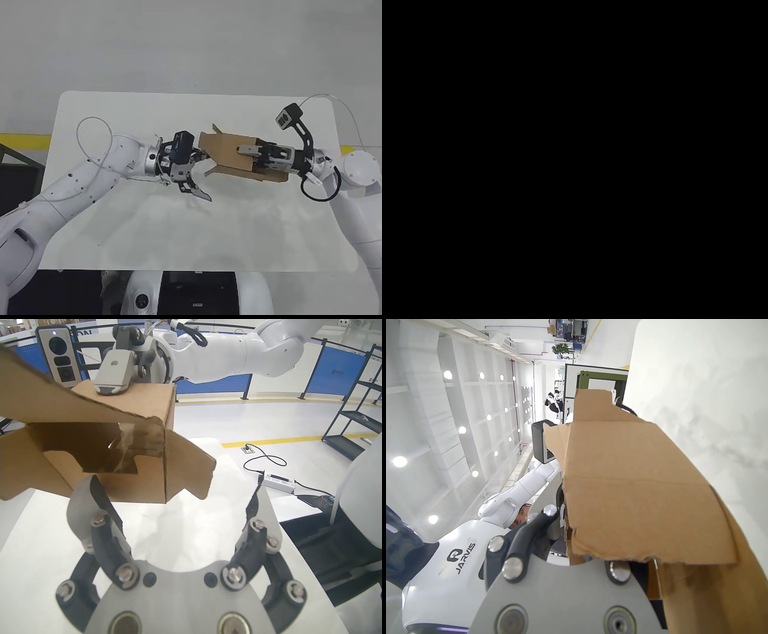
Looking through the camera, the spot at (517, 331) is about 14.9 feet away.
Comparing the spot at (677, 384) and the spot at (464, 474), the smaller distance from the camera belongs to the spot at (677, 384).
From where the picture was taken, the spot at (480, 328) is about 13.0 feet away.
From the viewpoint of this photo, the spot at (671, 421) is 1.1 feet away.
